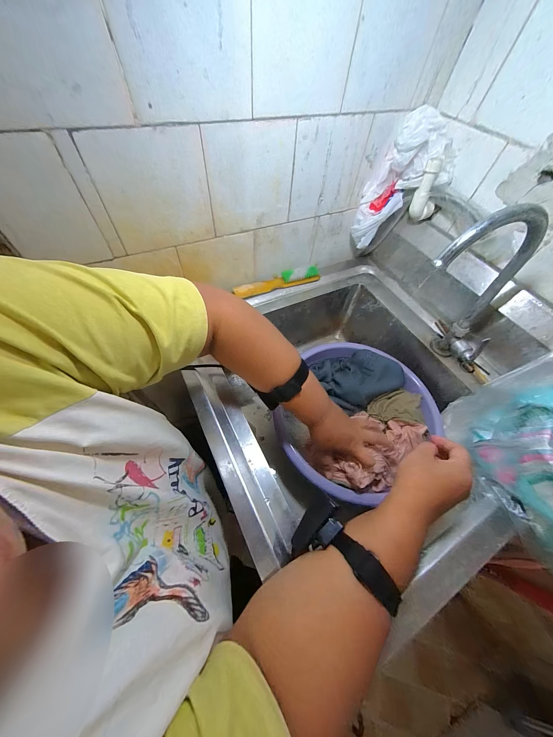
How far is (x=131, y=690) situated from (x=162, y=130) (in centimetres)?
53.0

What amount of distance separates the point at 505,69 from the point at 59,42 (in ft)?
1.913

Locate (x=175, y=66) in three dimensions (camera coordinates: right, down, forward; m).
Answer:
(-0.117, -0.349, 0.277)

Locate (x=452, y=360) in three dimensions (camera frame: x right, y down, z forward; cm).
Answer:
(36.3, -1.6, 49.3)

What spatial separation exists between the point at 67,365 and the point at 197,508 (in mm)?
248

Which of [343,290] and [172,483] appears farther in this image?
[343,290]

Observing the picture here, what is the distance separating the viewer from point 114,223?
359mm

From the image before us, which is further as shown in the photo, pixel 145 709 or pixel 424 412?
pixel 424 412

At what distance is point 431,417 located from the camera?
49.7cm

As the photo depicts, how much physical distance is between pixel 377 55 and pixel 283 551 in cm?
70.2

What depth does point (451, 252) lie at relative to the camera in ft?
0.978

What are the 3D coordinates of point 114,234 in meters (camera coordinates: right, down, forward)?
(-0.249, -0.206, 0.369)

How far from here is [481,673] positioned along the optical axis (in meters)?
0.718

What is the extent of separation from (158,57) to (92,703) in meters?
0.555

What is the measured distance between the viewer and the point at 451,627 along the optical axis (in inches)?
32.00

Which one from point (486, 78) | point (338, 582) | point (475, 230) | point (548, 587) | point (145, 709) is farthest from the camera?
point (548, 587)

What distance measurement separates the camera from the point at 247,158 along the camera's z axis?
0.373 m

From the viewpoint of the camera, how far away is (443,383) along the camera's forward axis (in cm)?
50.2

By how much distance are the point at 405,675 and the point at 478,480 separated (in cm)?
89.0

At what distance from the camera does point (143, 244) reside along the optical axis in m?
0.397

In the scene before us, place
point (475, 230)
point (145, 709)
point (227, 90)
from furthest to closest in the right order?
point (227, 90) → point (475, 230) → point (145, 709)

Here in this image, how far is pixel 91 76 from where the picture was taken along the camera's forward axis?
0.829 ft

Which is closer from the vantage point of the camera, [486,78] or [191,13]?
[191,13]
